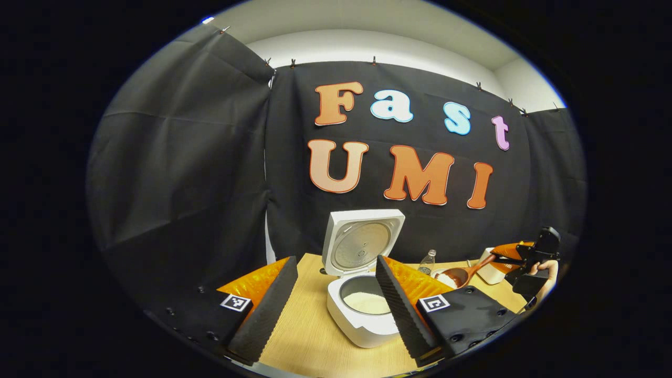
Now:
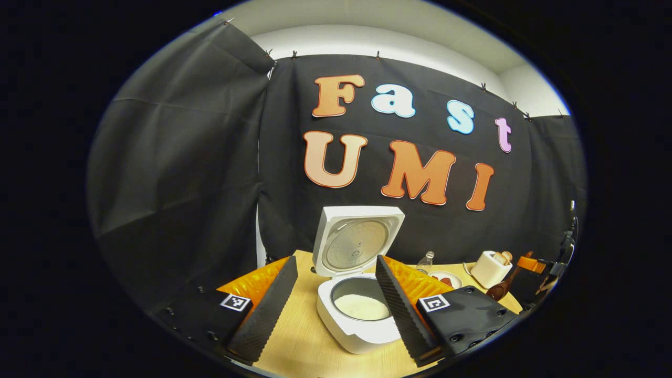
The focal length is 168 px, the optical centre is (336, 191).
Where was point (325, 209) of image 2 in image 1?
[332, 213]
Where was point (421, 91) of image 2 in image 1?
[418, 95]
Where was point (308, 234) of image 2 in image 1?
[316, 238]
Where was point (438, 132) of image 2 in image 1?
[435, 135]
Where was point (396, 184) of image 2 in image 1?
[398, 187]
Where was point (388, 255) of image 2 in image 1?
[391, 255]
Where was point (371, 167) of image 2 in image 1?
[373, 171]
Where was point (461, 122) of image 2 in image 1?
[458, 123]
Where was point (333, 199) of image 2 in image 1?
[338, 203]
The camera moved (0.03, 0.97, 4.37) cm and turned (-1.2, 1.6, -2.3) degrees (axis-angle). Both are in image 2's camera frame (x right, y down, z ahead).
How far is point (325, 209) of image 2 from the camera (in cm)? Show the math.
In image 1: (332, 213)
Lens distortion: small
Without the rotation = (332, 213) rotated by (1.2, -1.6, 2.3) degrees = (327, 209)
Parallax in x = 327 - 325 = 2 px, too small to triangulate
Depth by eye ≈ 34.7 cm
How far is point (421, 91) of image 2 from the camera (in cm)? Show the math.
In image 1: (418, 95)
Lens distortion: too large to triangulate
Depth by eye ≈ 69.1 cm
